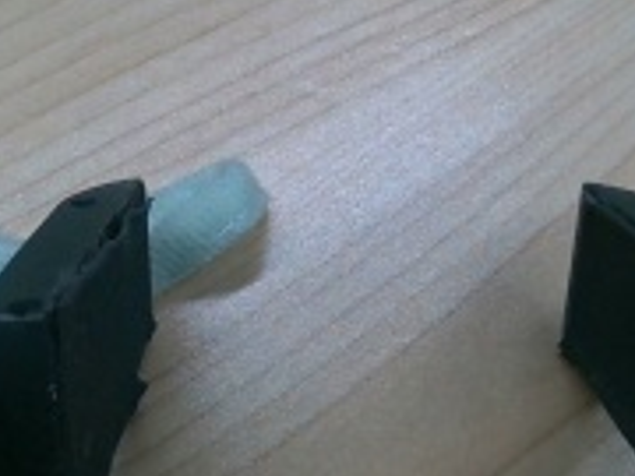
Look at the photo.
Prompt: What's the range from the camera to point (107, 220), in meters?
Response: 0.081 meters

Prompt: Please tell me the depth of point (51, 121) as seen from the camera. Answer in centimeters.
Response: 12.2 centimeters

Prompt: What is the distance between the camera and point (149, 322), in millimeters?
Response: 104 millimeters

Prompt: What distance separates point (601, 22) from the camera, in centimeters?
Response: 13.6 centimeters

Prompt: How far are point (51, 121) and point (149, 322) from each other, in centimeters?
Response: 4.1 centimeters

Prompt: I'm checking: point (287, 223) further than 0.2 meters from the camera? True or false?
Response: false

